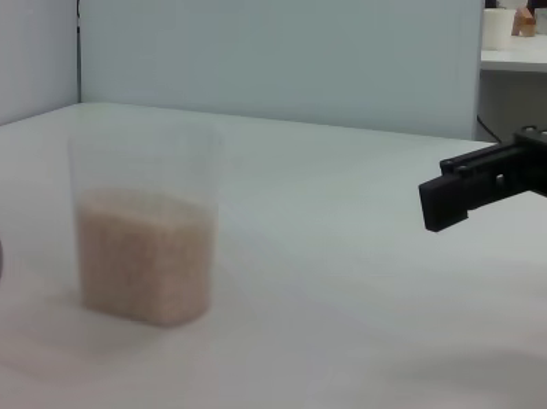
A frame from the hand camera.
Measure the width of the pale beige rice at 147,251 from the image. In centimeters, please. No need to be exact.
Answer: The pale beige rice at 147,251: about 6 cm.
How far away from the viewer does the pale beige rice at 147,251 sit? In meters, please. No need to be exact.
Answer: I'd say 0.36 m.
